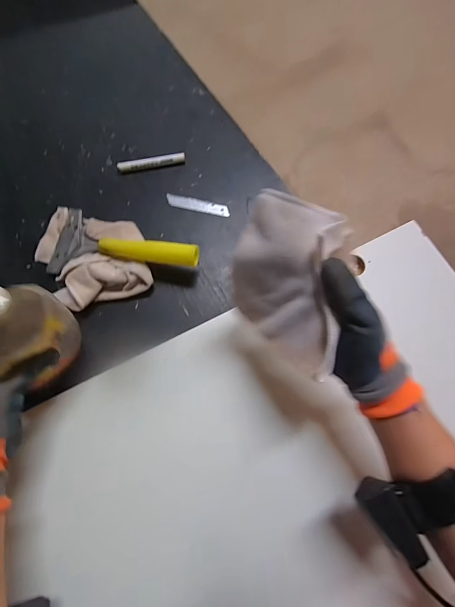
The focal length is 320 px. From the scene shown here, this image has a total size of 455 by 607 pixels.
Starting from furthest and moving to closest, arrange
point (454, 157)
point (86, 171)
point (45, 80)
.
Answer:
1. point (454, 157)
2. point (45, 80)
3. point (86, 171)

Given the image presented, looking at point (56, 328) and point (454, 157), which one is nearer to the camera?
point (56, 328)

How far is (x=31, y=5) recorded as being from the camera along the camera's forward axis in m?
0.656

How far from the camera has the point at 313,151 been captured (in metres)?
1.489

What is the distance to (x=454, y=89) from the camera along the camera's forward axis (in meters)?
1.316

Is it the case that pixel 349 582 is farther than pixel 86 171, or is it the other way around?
pixel 86 171

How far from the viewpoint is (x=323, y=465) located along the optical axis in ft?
1.271

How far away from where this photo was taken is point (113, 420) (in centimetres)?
39.2

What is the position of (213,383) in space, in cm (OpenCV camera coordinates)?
(-1.8, 10.3, 41.6)

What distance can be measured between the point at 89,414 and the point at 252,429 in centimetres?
19.9

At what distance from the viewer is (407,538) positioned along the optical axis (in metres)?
0.278

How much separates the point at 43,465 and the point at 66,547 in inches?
3.54

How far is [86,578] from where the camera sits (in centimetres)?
35.0

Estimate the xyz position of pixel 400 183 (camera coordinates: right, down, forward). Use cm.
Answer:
(74.9, -52.2, 136.6)

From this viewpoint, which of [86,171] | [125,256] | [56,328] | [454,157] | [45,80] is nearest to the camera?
[56,328]

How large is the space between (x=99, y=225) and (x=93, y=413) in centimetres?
26.6

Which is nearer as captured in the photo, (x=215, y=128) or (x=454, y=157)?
(x=215, y=128)

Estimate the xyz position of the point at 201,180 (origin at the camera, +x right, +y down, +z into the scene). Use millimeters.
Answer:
(-44, -204, 531)

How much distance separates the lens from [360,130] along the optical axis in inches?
55.97

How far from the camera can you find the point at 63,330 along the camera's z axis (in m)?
0.335

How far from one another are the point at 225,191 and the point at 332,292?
0.317 metres

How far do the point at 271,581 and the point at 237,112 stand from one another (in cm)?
179.5

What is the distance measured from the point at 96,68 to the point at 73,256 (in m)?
0.405
